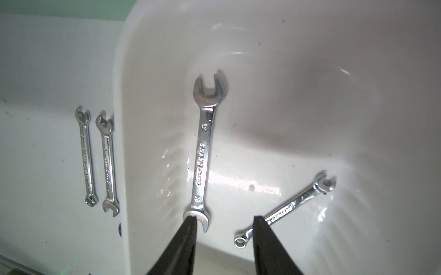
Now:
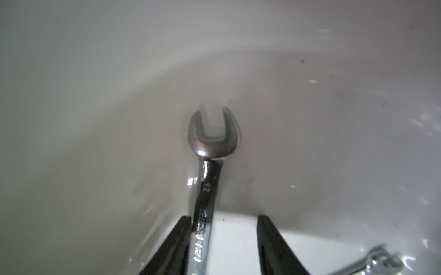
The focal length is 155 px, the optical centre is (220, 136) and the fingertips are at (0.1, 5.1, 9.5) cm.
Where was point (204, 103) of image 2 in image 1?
[202, 72]
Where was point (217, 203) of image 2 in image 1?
[212, 140]
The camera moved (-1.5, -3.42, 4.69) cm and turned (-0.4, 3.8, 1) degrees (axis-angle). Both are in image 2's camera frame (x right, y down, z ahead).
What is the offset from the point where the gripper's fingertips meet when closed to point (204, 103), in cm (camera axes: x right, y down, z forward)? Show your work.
In image 1: (202, 72)
Lens distortion: small, but non-square pixels can throw off triangulation
Depth by eye ≈ 7.7 cm
Right of the camera = (x − centre x) × depth / focal length = (204 − 220) × 7.7 / 155 = -0.8 cm
Down from the camera = (y − centre y) × depth / focal length = (103 − 136) × 7.7 / 155 = -1.6 cm
From the fingertips = (right, down, depth) − fingertips = (-0.8, -1.6, 7.7) − (0.1, 5.1, 9.5) = (-0.9, -6.7, -1.8) cm
Between the fingers? no
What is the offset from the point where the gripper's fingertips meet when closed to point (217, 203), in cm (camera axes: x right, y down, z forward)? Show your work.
In image 1: (212, 140)
Lens distortion: small
Without the rotation = (212, 140) rotated by (0.4, -3.8, -1) degrees = (202, 139)
Parallax in y = 139 − 203 = -64 px
Pixels from centre = 139 − 136 = 3 px
Depth = (focal length × move down − pixels from centre × move ahead) / parallax = (155 × (-3.42) − 3 × 4.69) / (-64) = (-530.1 − 14.07) / (-64) = -544.17 / (-64) = 8.5 cm
Right of the camera ≈ -0.2 cm
Down from the camera ≈ 3.4 cm
From the fingertips = (right, down, depth) − fingertips = (-0.2, 3.4, 8.5) − (0.1, 5.1, 9.5) = (-0.3, -1.7, -1.0) cm
Between the fingers? no
